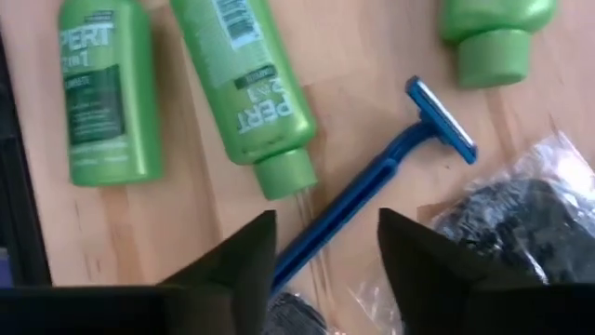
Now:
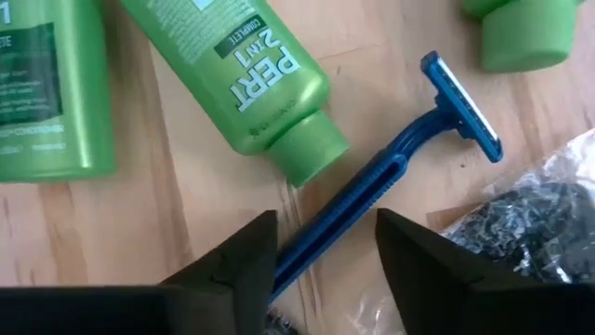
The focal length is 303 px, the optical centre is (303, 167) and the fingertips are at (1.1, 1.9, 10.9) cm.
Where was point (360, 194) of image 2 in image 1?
[360, 191]
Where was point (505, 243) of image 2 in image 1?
[481, 230]
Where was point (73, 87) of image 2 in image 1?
[132, 111]
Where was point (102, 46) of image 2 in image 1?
[152, 72]
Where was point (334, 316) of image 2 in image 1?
[341, 294]
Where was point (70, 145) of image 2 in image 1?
[130, 157]
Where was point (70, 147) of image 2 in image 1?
[130, 159]
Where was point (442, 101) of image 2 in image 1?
[425, 116]
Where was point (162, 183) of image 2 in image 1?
[198, 184]
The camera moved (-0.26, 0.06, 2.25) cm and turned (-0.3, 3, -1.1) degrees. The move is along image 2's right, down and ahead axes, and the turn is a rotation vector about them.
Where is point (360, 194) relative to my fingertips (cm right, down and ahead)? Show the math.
Same point in image 1: (360, 191)
Lens distortion: small
With the camera's turn undone = (360, 191) rotated by (0.3, -3, 1.1) degrees = (343, 190)
Disparity in x = 343 - 360 = -17 px
Pixels from centre = 343 - 303 = 40 px
Depth = (focal length × move right - pixels from centre × move ahead) / disparity = (303 × (-0.26) - 40 × 2.25) / (-17) = (-78.78 - 90) / (-17) = -168.78 / (-17) = 9.9 cm
Right of the camera = (x - centre x) × depth / focal length = (360 - 303) × 9.9 / 303 = 1.9 cm
Down from the camera = (y - centre y) × depth / focal length = (194 - 167) × 9.9 / 303 = 0.9 cm
Offset = (right, down, depth) - fingertips = (1.9, 0.9, 9.9) - (1.1, 1.9, 10.9) = (0.8, -1.0, -1.0) cm
Between the fingers? maybe
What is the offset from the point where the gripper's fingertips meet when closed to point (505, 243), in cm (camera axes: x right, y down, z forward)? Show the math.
Same point in image 1: (481, 230)
Lens distortion: small
With the camera's turn undone = (481, 230) rotated by (0.3, -3, 1.1) degrees = (459, 230)
Disparity in x = 459 - 505 = -46 px
Pixels from centre = 459 - 303 = 156 px
Depth = (focal length × move right - pixels from centre × move ahead) / disparity = (303 × (-0.26) - 156 × 2.25) / (-46) = (-78.78 - 351) / (-46) = -429.78 / (-46) = 9.3 cm
Right of the camera = (x - centre x) × depth / focal length = (505 - 303) × 9.3 / 303 = 6.2 cm
Down from the camera = (y - centre y) × depth / focal length = (243 - 167) × 9.3 / 303 = 2.3 cm
Offset = (right, down, depth) - fingertips = (6.2, 2.3, 9.3) - (1.1, 1.9, 10.9) = (5.1, 0.4, -1.6) cm
Between the fingers? no
